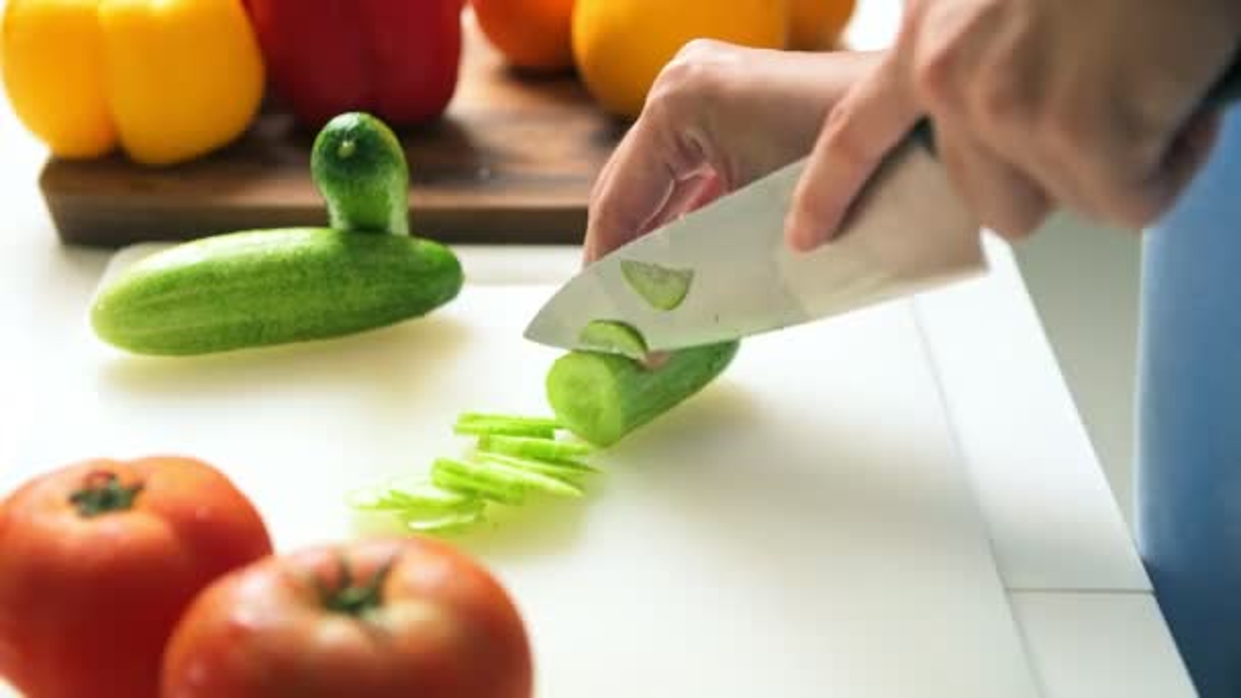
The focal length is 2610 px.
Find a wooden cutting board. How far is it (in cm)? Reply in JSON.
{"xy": [452, 170], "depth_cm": 104.9}
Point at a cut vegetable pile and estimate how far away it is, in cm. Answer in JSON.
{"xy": [484, 474], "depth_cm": 87.2}
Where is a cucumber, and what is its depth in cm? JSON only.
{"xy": [274, 290], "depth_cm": 94.7}
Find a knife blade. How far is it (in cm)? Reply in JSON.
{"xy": [766, 268], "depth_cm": 87.1}
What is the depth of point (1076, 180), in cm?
71.4
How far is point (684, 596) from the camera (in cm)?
84.6
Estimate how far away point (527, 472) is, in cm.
88.3
